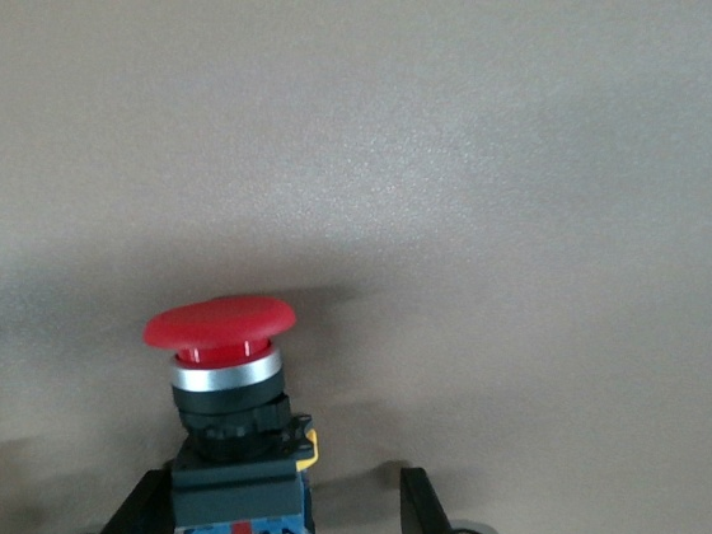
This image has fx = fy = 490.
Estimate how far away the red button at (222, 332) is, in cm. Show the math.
True span ≈ 4.0 cm
Opposite edges: (144, 339), (292, 326)
Apparent span = √((292 - 144)² + (339 - 326)²) = 149 px
Depth = focal length · true span / apparent span = 490 · 4.0 / 149 = 13.2 cm
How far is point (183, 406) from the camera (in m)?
0.13
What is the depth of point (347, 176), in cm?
14.6
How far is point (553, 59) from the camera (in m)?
0.14
